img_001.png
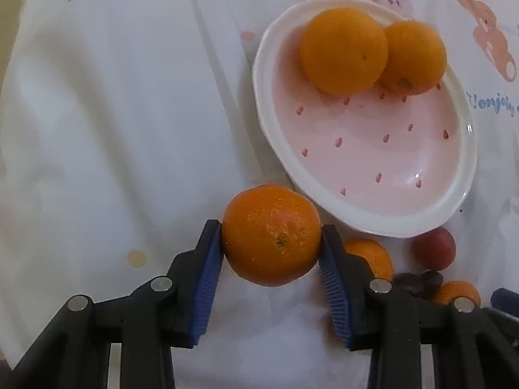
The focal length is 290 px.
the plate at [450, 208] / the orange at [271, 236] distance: 0.16m
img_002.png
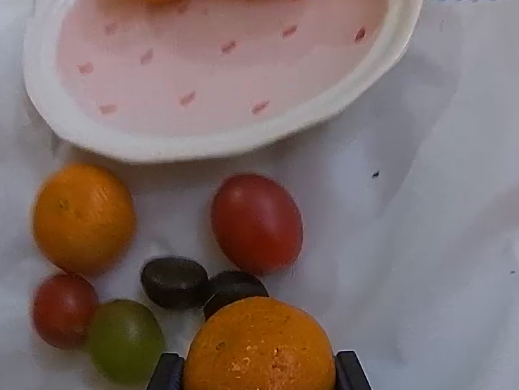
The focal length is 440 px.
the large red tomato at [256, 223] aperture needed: 0.03m
